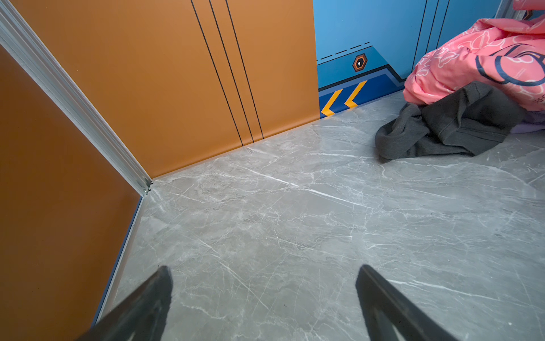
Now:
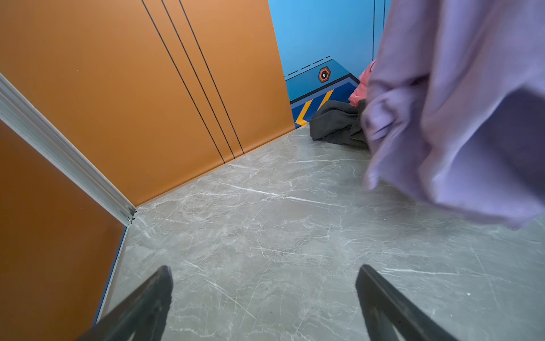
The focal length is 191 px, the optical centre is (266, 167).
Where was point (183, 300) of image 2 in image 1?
[196, 278]
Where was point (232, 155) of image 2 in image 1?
[252, 139]
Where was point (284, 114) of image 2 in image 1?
[311, 102]
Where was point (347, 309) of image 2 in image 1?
hidden
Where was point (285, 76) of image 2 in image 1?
[318, 60]
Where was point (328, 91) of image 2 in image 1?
[361, 81]
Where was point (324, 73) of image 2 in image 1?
[359, 61]
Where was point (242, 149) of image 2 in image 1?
[262, 134]
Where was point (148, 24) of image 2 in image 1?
out of view
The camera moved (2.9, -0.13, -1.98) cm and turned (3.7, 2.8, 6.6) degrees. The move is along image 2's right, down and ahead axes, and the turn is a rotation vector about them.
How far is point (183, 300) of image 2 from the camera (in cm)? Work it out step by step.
Match in image 1: (196, 278)
Lens distortion: small, but non-square pixels can throw off triangulation
Depth ~ 33.5 cm
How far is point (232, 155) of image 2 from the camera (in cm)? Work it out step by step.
Match in image 1: (252, 139)
Lens distortion: small
With the camera's turn undone = (252, 139) rotated by (-3.7, -2.8, -6.6) degrees = (240, 154)
Disparity in x = 240 - 232 = 8 px, too small to triangulate
Depth ~ 65.4 cm
